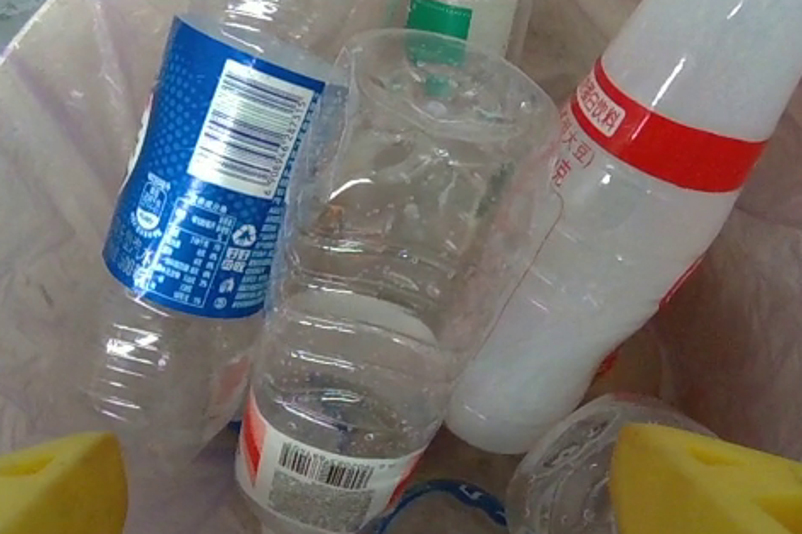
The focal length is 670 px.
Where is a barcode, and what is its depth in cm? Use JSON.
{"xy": [326, 466], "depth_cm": 19.5}
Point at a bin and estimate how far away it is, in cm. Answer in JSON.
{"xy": [19, 159], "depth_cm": 21.9}
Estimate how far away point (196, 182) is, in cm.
18.3
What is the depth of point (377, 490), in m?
0.201
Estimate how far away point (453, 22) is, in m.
0.210
